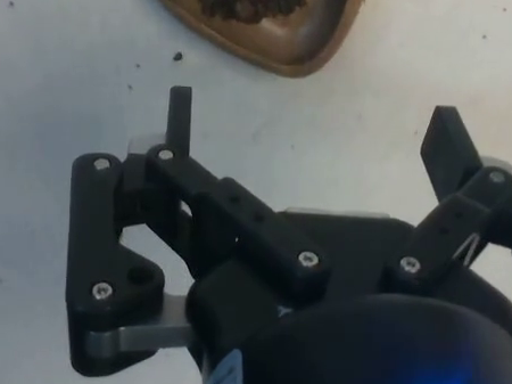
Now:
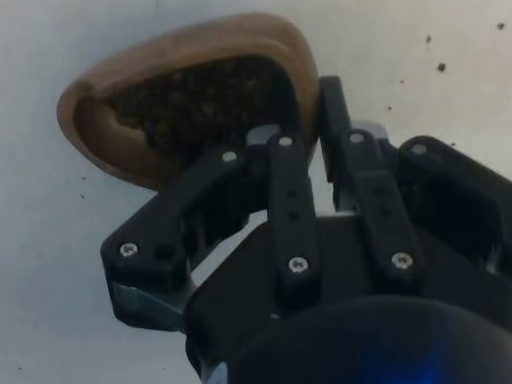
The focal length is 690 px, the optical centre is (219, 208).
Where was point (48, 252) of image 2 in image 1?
[69, 147]
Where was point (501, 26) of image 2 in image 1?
out of view
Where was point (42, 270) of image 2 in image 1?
[56, 167]
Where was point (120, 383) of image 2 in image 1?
hidden
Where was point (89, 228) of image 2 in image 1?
[124, 125]
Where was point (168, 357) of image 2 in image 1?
[168, 283]
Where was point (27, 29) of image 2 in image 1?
out of view
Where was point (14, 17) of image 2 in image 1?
out of view
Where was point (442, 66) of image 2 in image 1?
out of view
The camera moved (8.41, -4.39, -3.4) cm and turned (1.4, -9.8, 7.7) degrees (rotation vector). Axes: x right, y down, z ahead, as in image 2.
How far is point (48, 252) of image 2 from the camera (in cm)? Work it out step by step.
In image 1: (69, 147)
Lens distortion: small
With the camera's turn undone = (69, 147) rotated by (-1.4, 9.8, -7.7) degrees = (184, 177)
Disparity in x = 184 - 48 = 136 px
Pixels from centre = 184 - 219 = -35 px
Depth = (focal length × move right - pixels from centre × move ahead) / disparity = (690 × 8.41 - (-35) × (-3.4)) / 136 = (5802.9 - 119) / 136 = 5683.9 / 136 = 41.8 cm
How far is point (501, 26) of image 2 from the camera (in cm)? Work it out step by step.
In image 1: out of view, so can't triangulate
Depth by eye ≈ 31.1 cm
